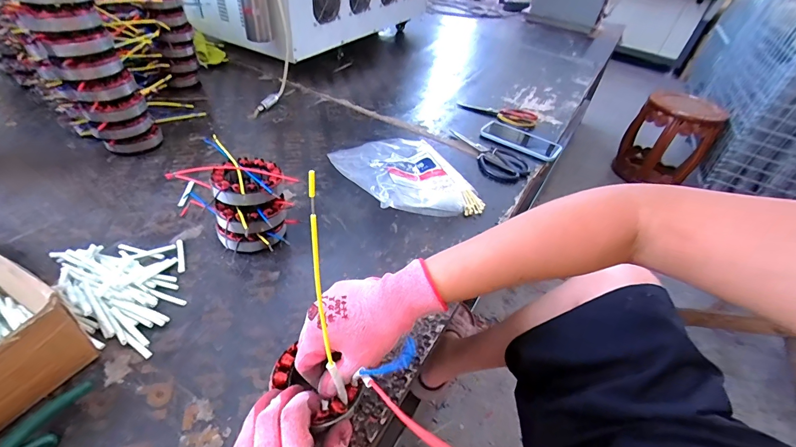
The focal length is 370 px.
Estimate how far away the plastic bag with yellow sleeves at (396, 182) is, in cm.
64.0
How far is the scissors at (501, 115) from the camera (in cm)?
92.0
